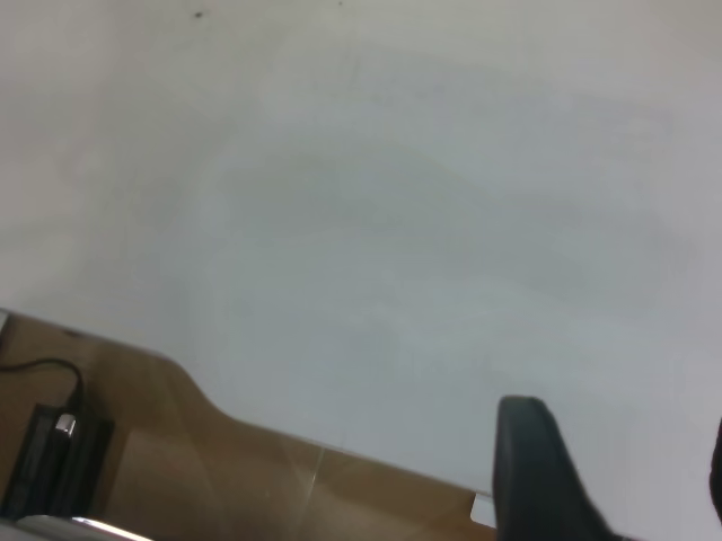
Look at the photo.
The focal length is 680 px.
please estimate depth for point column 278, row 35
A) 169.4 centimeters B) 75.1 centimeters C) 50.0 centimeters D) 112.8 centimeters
C) 50.0 centimeters
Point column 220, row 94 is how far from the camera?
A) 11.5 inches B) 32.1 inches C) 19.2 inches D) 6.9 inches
C) 19.2 inches
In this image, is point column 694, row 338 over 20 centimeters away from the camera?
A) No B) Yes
B) Yes
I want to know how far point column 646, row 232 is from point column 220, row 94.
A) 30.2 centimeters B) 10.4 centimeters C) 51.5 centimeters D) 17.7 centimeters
A) 30.2 centimeters
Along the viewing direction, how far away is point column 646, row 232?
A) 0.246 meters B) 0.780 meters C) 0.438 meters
C) 0.438 meters
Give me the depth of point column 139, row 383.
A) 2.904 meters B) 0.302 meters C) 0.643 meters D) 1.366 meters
D) 1.366 meters
